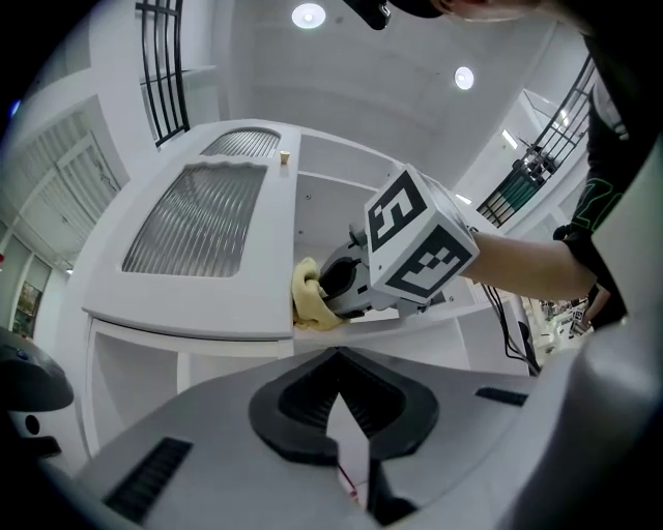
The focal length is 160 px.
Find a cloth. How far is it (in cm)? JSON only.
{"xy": [308, 301], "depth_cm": 15.5}
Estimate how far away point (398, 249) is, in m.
0.089
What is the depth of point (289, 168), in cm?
27.9
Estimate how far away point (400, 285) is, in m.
0.103
